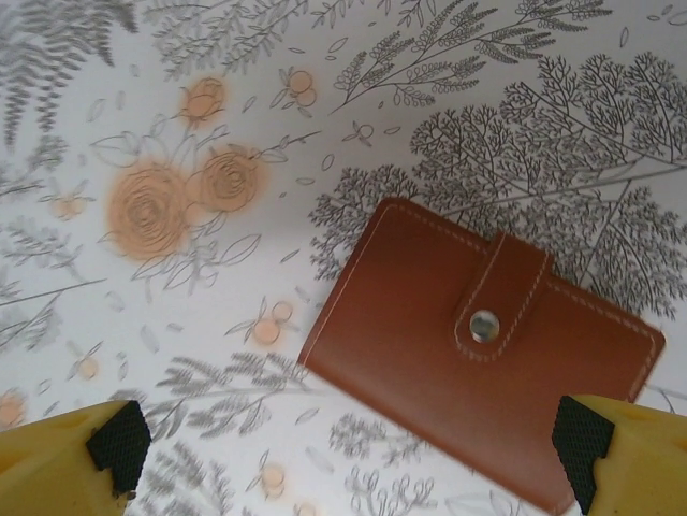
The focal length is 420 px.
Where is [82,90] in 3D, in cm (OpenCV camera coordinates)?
(-12.7, -8.0, 19.9)

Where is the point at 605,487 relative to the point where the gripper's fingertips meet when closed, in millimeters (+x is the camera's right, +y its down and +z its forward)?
(47, 7, -16)

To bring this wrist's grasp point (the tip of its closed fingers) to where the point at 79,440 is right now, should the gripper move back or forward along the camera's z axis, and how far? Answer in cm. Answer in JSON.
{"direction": "back", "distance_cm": 2.2}

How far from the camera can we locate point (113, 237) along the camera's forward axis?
193mm

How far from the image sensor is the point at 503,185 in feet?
0.53

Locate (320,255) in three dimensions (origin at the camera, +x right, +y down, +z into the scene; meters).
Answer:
(-0.011, -0.001, 0.175)

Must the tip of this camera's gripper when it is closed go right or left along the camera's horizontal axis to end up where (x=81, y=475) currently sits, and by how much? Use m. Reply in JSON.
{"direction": "left", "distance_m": 0.047}

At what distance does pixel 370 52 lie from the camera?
0.572 ft

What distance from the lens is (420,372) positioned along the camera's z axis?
0.482ft

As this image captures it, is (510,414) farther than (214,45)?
No

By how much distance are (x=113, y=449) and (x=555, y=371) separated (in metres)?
0.13

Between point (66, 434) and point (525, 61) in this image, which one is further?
point (525, 61)

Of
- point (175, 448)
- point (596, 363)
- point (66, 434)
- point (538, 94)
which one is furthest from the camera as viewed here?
point (175, 448)

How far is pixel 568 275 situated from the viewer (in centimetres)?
15.7

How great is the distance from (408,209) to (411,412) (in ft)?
0.24

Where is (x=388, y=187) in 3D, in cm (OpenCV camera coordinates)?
(1.7, -2.8, 17.1)

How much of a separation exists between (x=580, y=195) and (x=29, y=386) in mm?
258

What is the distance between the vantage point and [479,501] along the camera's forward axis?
160mm

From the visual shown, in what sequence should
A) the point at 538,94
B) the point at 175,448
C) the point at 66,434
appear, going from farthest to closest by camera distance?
the point at 175,448, the point at 538,94, the point at 66,434

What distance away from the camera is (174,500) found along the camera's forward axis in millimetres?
183

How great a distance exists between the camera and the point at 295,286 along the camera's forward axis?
6.94 inches

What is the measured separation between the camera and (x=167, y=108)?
19.1 cm

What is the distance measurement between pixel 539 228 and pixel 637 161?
0.04m

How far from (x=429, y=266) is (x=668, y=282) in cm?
8.8

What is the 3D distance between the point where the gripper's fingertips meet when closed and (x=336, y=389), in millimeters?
81

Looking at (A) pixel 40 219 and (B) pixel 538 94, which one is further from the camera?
(A) pixel 40 219

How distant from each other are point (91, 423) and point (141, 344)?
4.74 inches
